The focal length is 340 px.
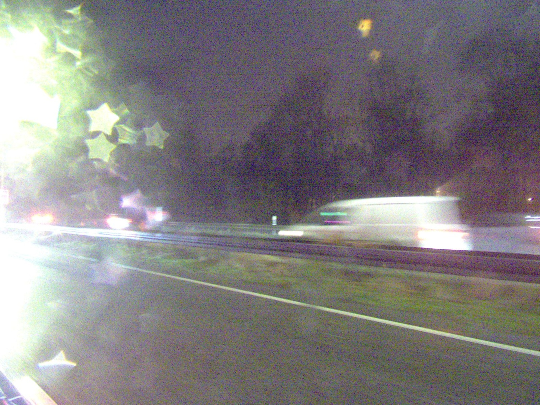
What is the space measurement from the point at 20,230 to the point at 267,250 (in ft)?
67.6

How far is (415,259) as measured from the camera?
18.3ft

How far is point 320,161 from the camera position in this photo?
3866 cm

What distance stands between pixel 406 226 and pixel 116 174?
138 feet

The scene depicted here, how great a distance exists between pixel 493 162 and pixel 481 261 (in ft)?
51.8

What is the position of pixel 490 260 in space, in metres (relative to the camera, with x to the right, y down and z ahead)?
(3.11, 0.79, 4.92)

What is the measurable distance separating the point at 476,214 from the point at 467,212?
18 cm

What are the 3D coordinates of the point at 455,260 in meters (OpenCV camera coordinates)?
(2.79, 0.85, 5.23)

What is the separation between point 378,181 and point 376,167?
1.23m

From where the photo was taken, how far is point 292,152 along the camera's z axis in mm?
30412

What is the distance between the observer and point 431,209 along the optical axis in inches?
325

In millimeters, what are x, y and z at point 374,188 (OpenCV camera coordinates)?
(9876, -1258, 32527)

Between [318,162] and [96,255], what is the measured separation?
104 feet

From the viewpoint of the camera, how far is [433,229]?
26.7 ft

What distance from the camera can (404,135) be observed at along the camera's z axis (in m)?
30.8

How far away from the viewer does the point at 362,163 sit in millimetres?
31977

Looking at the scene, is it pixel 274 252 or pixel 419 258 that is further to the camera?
pixel 274 252

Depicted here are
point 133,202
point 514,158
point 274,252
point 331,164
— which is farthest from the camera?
point 331,164

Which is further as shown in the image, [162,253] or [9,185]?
[9,185]

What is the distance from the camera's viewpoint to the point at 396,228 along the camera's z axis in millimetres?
8666

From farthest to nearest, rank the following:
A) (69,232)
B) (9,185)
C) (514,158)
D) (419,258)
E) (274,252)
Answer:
1. (9,185)
2. (514,158)
3. (69,232)
4. (274,252)
5. (419,258)

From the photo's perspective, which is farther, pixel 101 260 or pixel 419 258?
pixel 101 260

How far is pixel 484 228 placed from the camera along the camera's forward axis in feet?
24.7
